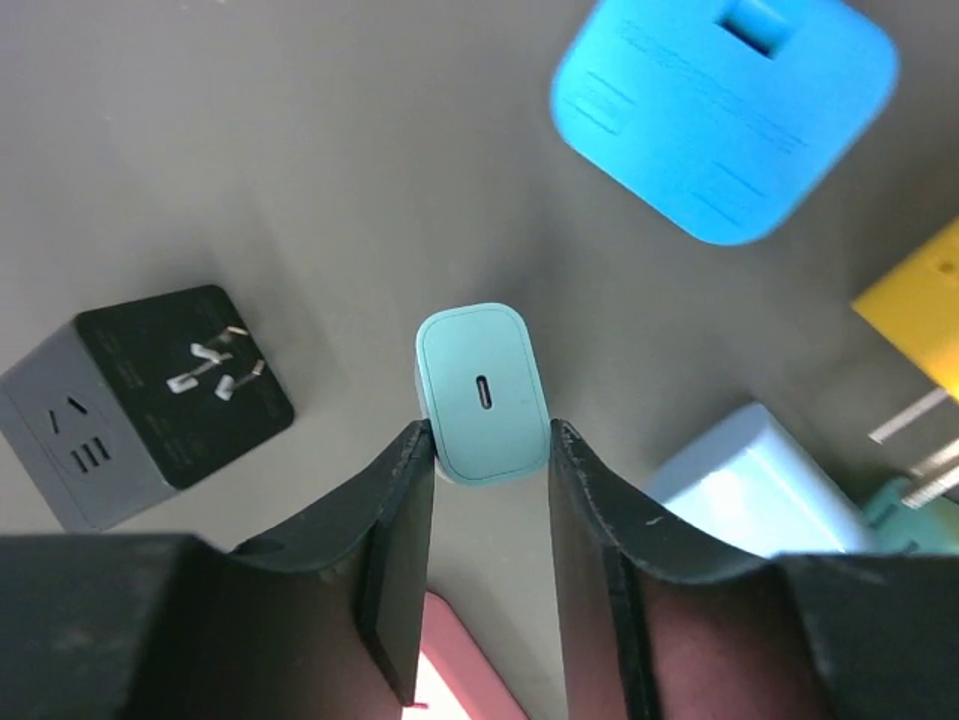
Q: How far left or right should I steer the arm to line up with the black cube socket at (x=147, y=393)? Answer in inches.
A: It comes to 4.1in left.
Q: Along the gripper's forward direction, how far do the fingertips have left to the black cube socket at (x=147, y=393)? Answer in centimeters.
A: 2.3cm or so.
